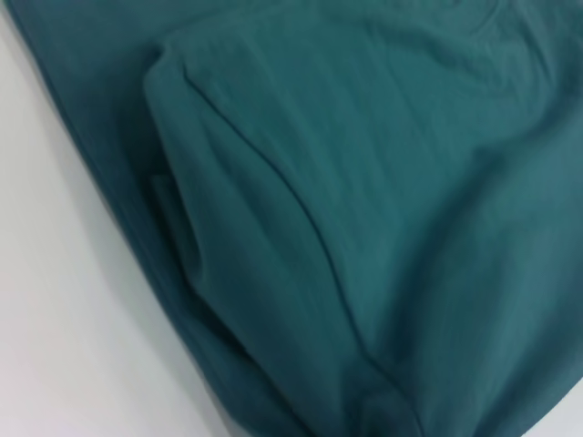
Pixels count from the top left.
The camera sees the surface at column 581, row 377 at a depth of 30.4 centimeters.
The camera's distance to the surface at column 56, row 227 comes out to 20.1 centimeters.
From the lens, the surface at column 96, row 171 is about 21.7 centimeters away.
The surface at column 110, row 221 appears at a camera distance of 21.2 centimeters.
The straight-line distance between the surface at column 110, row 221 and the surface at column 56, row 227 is 2.0 centimeters.
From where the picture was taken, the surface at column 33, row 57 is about 21.8 centimeters away.
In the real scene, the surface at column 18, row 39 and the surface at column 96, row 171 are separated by 6.0 centimeters, point to point.
